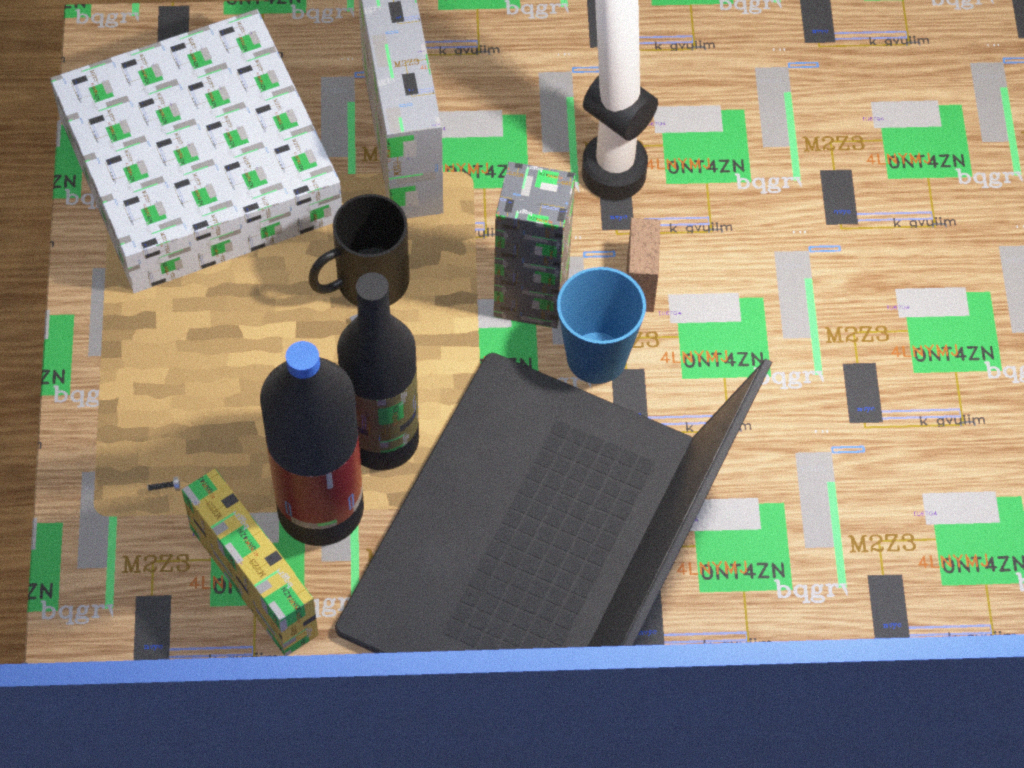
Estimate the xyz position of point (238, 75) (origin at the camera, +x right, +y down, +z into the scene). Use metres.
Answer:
(-0.295, -0.333, 2.662)

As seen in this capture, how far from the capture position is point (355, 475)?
2396 mm

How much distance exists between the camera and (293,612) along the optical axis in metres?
2.346

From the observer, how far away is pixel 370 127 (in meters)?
2.723

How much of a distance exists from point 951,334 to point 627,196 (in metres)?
0.377

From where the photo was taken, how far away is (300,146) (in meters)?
2.619

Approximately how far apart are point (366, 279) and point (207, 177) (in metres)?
0.391

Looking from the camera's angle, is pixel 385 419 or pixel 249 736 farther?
pixel 385 419

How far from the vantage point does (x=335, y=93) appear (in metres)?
2.744

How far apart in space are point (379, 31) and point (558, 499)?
0.528 metres

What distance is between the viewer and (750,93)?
275.3 cm

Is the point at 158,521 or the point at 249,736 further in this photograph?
the point at 158,521

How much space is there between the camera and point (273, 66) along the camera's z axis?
8.754 ft

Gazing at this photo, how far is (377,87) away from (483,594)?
53.9 cm

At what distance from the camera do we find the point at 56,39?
3.800 m

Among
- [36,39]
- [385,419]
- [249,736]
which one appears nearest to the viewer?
[249,736]

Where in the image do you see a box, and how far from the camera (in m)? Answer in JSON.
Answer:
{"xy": [250, 562], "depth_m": 2.367}

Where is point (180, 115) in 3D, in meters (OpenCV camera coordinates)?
(-0.354, -0.287, 2.635)
